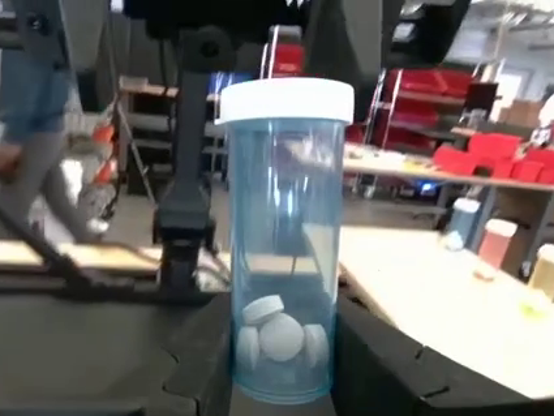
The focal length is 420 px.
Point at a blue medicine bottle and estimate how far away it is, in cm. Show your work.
Position in the image: (283, 248)
Endpoints: (267, 402), (287, 78)
Span in the image = √((287 - 267)² + (402 - 78)²) = 325 px
Physical span ≈ 6.5 cm
Distance from the camera = focal length · physical span / span in the image = 420 · 6.5 / 325 = 8.4 cm
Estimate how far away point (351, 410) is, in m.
0.082
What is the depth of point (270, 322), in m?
0.087
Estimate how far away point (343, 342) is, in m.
0.084
